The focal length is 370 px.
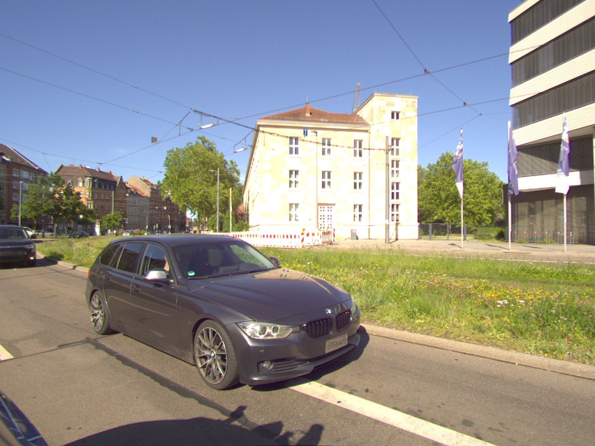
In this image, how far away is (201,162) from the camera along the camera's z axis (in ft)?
209

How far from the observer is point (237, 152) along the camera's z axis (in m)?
20.0

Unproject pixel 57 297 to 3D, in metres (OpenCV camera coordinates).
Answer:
(-5.30, 1.60, 8.21)

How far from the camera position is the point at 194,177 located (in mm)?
62926

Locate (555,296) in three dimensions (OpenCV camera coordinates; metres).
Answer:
(4.09, 1.13, 5.88)

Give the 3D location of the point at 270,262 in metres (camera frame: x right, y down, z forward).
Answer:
(-0.38, 0.54, 5.16)

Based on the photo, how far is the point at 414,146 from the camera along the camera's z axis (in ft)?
133

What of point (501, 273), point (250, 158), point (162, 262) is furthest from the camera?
point (250, 158)

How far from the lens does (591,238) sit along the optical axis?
93.0 feet

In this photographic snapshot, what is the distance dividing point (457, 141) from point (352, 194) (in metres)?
19.2

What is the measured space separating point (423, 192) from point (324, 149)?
114ft

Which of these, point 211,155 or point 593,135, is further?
point 211,155

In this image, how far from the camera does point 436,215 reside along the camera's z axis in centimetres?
6431

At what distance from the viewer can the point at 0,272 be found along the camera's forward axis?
13.4m

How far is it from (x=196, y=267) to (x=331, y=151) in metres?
36.5

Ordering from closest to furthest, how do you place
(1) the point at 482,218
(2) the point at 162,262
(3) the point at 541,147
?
1. (2) the point at 162,262
2. (3) the point at 541,147
3. (1) the point at 482,218

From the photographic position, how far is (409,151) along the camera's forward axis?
40.4 meters

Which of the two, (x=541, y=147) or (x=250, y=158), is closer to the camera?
(x=541, y=147)

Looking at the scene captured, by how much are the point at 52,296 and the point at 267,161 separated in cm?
3201

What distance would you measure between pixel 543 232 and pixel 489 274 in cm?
2805

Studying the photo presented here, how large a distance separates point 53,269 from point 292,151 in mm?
28702

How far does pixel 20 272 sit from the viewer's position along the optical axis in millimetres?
13381

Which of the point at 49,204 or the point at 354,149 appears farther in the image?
the point at 49,204
